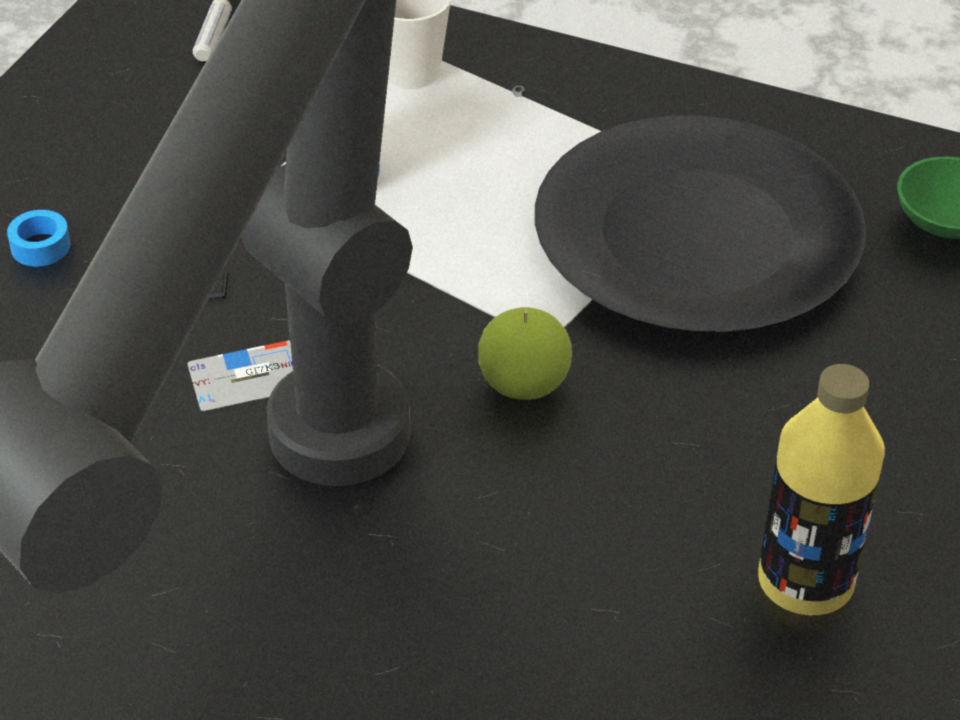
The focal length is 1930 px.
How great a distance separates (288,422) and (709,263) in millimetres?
379

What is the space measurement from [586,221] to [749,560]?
35.9 centimetres

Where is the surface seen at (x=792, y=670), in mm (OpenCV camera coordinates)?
(205, 203, 1263)

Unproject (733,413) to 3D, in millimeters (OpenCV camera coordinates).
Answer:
(187, 40, 1428)

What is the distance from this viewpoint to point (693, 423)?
1421 mm

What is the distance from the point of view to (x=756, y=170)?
161.3 centimetres

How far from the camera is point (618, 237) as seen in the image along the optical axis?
1559 mm

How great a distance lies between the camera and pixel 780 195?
159.4 centimetres

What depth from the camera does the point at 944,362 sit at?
146.6 centimetres

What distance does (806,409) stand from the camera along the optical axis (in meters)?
1.21

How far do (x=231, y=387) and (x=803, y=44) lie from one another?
1.96 metres

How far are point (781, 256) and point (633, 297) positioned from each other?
13.5cm

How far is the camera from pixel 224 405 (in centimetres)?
143.1

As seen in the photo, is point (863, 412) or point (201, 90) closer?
point (201, 90)

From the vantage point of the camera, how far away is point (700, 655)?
4.172 feet

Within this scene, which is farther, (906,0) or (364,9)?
(906,0)

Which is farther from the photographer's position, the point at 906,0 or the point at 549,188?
the point at 906,0

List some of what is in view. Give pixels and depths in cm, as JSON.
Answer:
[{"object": "card", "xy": [240, 375], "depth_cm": 145.3}]
